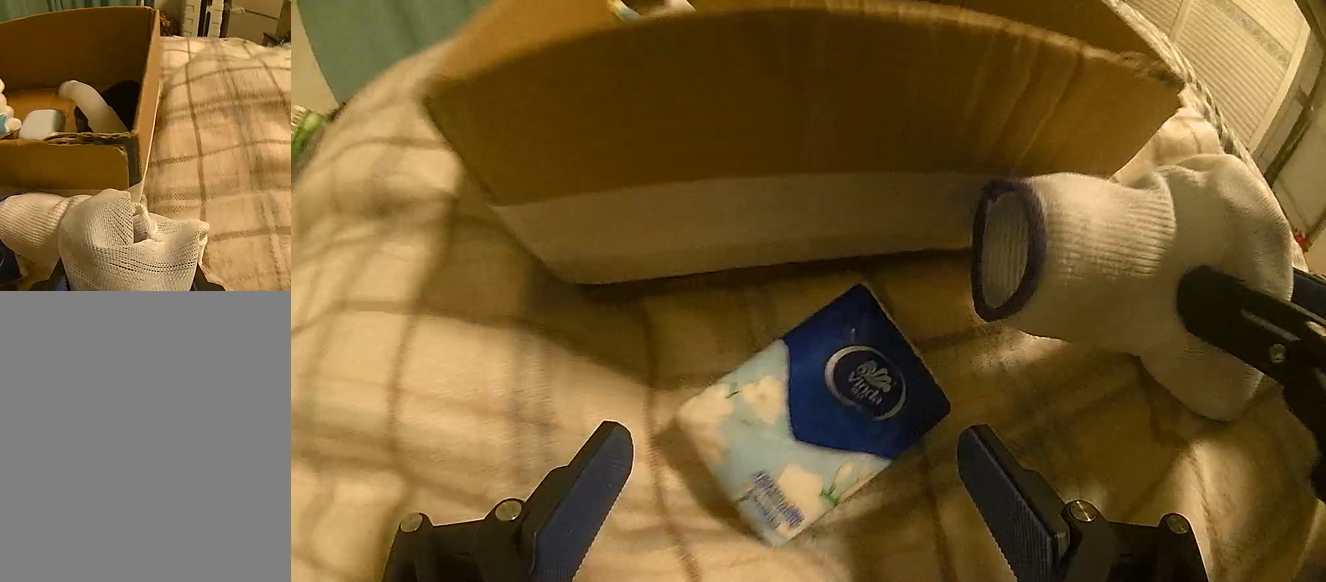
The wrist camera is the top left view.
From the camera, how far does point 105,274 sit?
0.080 meters

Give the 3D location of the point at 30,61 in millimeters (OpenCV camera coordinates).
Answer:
(-139, -112, 276)

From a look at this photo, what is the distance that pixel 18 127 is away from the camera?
9.43 inches

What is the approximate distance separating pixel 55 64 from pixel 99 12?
0.090m

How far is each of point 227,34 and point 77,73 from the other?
1.697 metres

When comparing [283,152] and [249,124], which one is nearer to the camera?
[283,152]

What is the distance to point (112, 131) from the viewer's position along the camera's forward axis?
0.634 feet

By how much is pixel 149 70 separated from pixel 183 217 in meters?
0.107

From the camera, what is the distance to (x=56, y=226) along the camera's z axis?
0.111 m

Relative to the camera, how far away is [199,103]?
25.5cm

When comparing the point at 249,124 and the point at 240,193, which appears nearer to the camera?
the point at 240,193

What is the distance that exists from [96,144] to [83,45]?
190 millimetres

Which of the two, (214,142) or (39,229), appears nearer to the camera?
(39,229)

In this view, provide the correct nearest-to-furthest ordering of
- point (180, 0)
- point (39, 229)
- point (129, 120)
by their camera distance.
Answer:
point (39, 229) < point (129, 120) < point (180, 0)

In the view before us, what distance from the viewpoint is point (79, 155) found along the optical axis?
12.6 cm

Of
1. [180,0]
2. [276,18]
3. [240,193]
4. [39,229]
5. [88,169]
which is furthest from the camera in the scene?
[180,0]

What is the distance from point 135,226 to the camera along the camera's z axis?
0.098 metres

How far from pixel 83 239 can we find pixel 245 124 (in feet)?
0.618

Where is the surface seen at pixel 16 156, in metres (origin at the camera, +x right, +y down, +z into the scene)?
(-0.072, 0.004, 0.126)

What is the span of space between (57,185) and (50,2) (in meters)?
2.251

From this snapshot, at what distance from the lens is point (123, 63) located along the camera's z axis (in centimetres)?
28.2

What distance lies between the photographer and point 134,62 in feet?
0.920

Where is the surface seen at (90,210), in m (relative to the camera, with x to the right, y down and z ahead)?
(-0.022, 0.025, 0.094)
